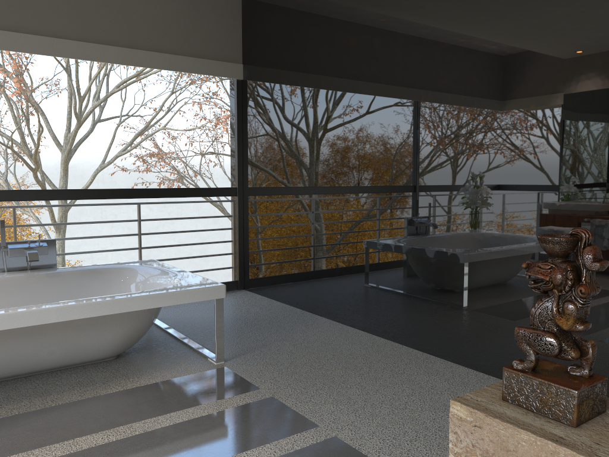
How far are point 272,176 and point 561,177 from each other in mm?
2815

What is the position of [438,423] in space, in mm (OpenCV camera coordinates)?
(642, 961, 2525)

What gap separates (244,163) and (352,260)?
6.25ft

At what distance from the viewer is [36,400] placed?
2.79m

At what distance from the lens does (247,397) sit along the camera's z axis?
9.28 ft

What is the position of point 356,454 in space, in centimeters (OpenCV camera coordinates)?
(22, 98, 225)

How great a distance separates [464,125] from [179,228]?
4.64 m

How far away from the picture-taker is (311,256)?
4.56 metres

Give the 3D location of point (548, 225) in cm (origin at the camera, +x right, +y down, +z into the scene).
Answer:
(130, 1, 280)

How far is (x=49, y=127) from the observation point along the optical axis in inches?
652

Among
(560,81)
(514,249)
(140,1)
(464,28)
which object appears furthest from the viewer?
(140,1)

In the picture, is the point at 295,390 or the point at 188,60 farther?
the point at 188,60

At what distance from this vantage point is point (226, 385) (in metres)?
3.00

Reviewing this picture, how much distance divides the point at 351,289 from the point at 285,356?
904mm

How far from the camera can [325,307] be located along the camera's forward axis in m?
4.44

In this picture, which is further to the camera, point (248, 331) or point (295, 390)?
point (248, 331)

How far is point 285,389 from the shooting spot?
9.65ft

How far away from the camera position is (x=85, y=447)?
2.31 m

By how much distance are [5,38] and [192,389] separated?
3.18 meters

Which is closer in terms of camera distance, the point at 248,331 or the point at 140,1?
the point at 248,331

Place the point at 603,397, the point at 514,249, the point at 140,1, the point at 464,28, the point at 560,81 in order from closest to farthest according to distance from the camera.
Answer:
the point at 603,397 < the point at 560,81 < the point at 514,249 < the point at 464,28 < the point at 140,1

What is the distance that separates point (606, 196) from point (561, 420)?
73.9 inches

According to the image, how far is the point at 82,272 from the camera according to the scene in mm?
3929
